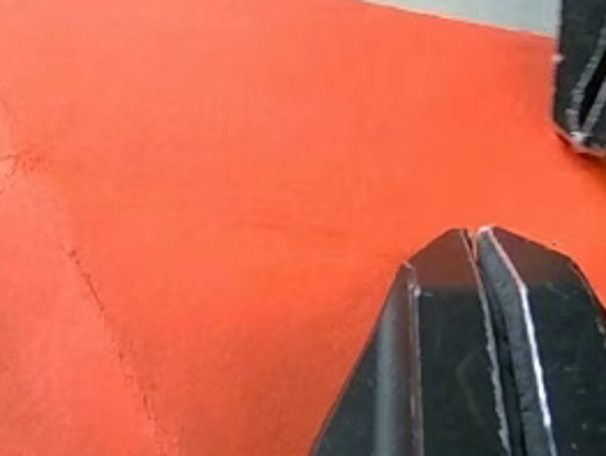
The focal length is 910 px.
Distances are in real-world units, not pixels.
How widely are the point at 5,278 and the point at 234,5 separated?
0.155 ft

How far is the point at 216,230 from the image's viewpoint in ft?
0.328

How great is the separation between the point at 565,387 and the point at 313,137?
51mm

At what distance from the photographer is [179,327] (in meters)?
0.094

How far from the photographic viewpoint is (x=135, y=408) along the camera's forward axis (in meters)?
0.089

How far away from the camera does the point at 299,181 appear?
104mm

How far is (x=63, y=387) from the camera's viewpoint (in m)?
0.091

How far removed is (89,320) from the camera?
0.095m

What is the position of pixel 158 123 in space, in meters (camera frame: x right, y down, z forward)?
(-0.017, -0.012, 0.109)

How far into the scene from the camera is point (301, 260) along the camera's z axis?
0.320 ft

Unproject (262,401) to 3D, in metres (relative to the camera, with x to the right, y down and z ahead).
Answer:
(-0.004, 0.017, 0.089)

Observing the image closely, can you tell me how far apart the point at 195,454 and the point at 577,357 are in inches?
1.50

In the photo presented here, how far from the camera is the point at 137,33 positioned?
0.117 meters

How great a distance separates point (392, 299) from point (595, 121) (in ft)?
0.126

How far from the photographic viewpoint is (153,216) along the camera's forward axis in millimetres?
101

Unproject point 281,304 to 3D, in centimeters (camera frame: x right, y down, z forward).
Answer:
(-0.2, 0.8, 9.5)
